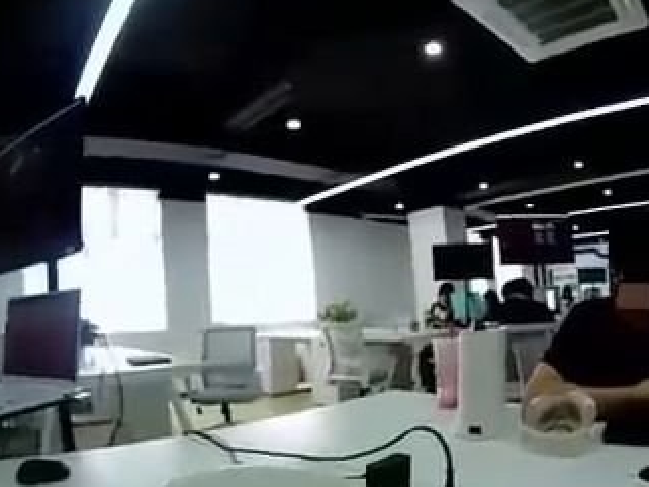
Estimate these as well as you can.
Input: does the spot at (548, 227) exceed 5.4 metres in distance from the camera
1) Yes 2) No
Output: 2
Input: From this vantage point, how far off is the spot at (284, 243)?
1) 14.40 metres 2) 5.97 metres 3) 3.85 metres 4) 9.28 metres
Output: 2
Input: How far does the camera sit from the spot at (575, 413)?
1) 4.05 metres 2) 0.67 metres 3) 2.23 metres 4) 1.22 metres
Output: 2
